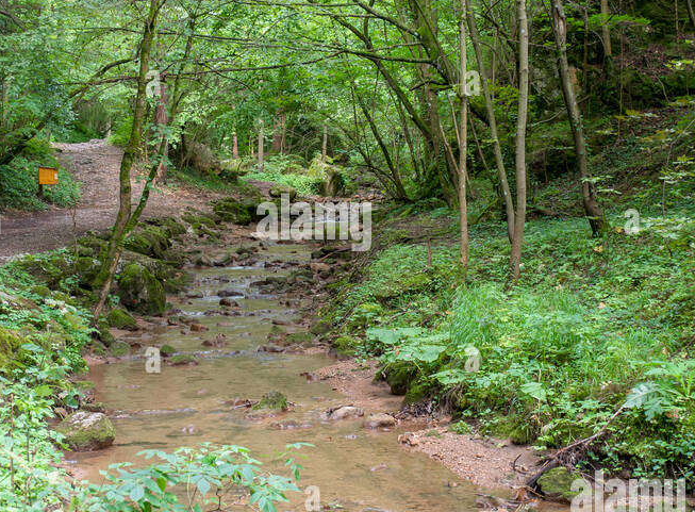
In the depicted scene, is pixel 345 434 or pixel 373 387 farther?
pixel 373 387

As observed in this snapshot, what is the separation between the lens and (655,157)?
12.5 meters

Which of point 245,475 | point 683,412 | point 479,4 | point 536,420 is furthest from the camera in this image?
point 479,4

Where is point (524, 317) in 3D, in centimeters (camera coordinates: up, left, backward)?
(-66, -187, -820)

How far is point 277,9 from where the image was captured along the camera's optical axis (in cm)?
1221

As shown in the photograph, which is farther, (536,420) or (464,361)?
(464,361)

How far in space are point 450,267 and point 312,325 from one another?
271 centimetres

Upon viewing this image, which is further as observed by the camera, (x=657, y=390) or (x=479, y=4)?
(x=479, y=4)

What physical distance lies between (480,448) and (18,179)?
16051 millimetres

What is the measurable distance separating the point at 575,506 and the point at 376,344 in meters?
4.77

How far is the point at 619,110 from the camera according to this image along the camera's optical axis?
1413 centimetres

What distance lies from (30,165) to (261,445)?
1605cm

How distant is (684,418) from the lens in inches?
226

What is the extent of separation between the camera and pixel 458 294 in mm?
9673

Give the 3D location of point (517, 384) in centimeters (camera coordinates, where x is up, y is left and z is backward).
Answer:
(-124, -162, -734)

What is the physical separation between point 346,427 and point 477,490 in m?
1.92

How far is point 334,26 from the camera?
14.5 m

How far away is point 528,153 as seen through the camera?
1441 cm

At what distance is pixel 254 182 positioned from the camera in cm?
3170

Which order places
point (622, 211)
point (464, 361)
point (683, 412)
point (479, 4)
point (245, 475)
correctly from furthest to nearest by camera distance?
1. point (479, 4)
2. point (622, 211)
3. point (464, 361)
4. point (683, 412)
5. point (245, 475)

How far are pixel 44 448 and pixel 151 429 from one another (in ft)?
7.13

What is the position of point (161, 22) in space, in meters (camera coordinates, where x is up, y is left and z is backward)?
(3.51, 2.82, -11.45)

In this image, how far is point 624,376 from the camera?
6568 mm
